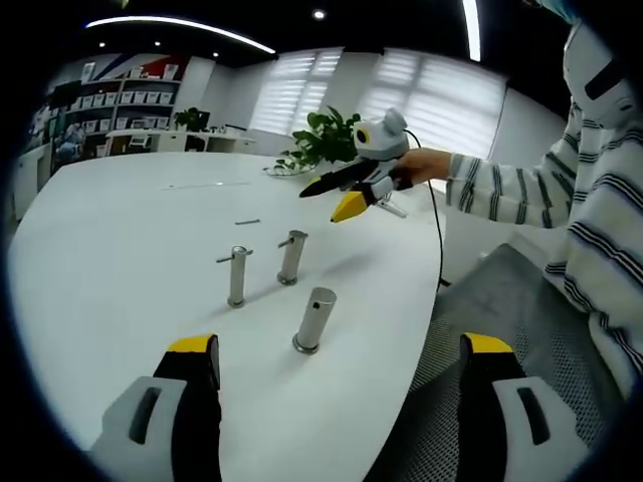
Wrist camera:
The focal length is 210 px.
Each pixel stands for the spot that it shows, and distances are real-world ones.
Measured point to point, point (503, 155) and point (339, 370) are 102.0 inches apart.
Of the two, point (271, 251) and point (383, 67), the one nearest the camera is point (271, 251).
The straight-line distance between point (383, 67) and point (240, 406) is 129.7 inches.
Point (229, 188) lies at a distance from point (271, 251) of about 12.2 inches.
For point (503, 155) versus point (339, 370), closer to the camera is point (339, 370).
